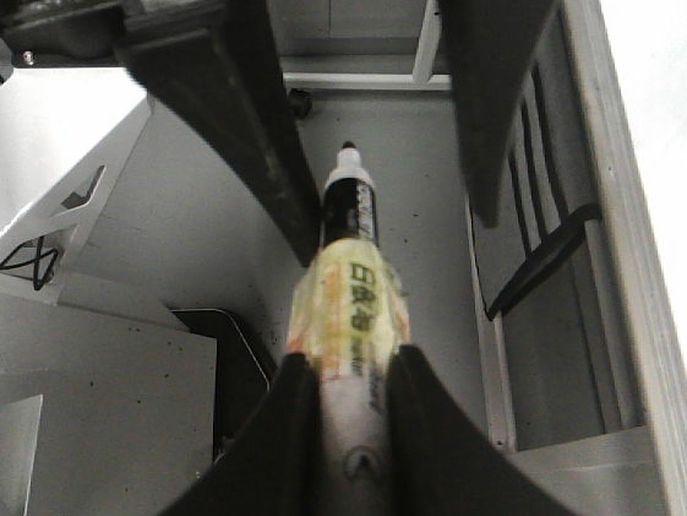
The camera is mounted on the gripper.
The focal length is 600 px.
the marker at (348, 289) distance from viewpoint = 12.5 cm.
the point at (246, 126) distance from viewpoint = 12.4 cm.
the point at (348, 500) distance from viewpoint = 9.0 cm.
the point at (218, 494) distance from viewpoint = 7.1 cm.
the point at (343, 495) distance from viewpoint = 9.1 cm.
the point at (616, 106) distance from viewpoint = 31.5 cm.
